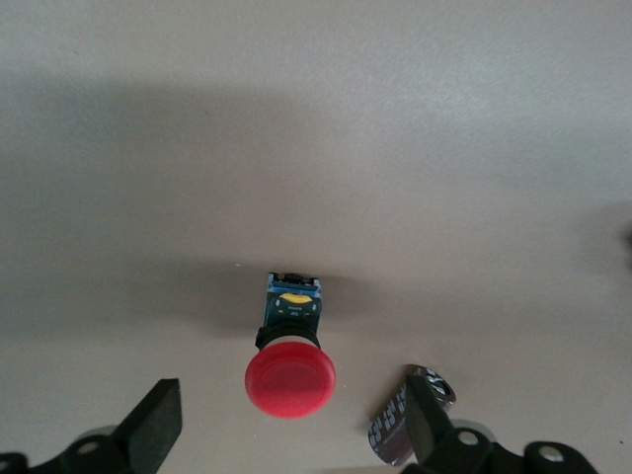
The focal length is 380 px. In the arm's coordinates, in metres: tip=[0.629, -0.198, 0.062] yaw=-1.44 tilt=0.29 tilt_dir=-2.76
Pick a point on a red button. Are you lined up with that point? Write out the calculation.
Red button: pixel (288, 379)
Where the gripper would land: (295, 385)
Offset right in the picture: about -0.003 m
Offset up in the picture: about 0.009 m
Picture right, in the arm's axes = (cos(yaw), sin(yaw)) = (cos(-1.44), sin(-1.44)) = (0.130, -0.991)
Picture up, in the arm's axes = (-sin(yaw), cos(yaw)) = (0.991, 0.130)
Move = offset right * picture right + offset up * picture up = -0.003 * (0.130, -0.991) + 0.009 * (0.991, 0.130) = (0.009, 0.004) m
New position = tip + move = (0.629, -0.198) + (0.009, 0.004) = (0.638, -0.194) m
Length of the move = sqrt(0.009^2 + 0.004^2) = 0.010 m
Lined up (within 0.02 m)? 0.010 < 0.02, so yes
